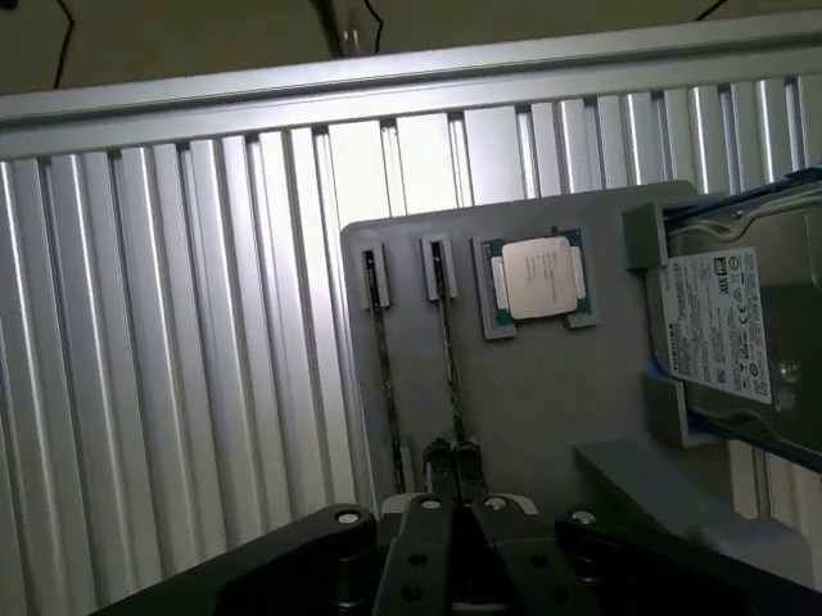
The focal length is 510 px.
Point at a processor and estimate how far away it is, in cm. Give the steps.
Location: (532, 275)
Edges: (492, 283), (585, 270)
Size in pixels = √((585 − 492)² + (283 − 270)²) = 94 px
True size ≈ 5.1 cm
Distance from the camera = focal length × true size / size in pixels = 510 × 5.1 / 94 = 27.7 cm
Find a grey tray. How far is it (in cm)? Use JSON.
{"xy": [554, 397], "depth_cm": 28.9}
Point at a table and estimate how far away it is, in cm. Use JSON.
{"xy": [167, 335], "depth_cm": 29.3}
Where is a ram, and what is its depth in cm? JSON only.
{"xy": [447, 335], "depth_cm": 27.1}
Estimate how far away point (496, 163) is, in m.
0.293
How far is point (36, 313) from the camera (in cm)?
29.2
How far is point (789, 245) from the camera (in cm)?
17.5
